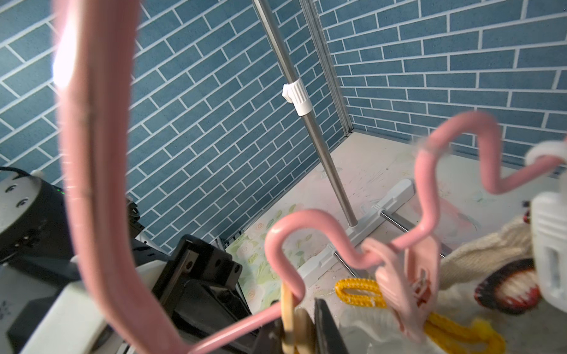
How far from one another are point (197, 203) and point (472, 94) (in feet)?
2.822

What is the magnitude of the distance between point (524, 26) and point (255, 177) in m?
0.763

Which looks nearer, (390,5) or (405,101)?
(390,5)

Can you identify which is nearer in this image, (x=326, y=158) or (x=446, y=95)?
(x=326, y=158)

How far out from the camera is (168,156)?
68.9 cm

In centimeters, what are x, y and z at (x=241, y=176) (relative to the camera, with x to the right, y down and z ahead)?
(-15.6, 0.1, 82.2)

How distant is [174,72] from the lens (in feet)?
2.071

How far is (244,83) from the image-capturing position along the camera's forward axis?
72.9 centimetres

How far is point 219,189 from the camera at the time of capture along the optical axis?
31.39 inches

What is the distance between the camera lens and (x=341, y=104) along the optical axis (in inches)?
36.09

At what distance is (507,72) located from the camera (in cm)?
42.5

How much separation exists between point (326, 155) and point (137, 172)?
582mm

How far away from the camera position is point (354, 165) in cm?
77.1

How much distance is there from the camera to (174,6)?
59.0 centimetres

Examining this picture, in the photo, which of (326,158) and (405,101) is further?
(405,101)

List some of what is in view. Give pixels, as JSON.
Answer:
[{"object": "pink clip", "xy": [404, 286]}, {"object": "white clip", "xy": [564, 240]}]

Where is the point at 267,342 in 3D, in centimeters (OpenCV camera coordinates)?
(-0.5, 5.1, 6.7)

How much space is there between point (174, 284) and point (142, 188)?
643mm
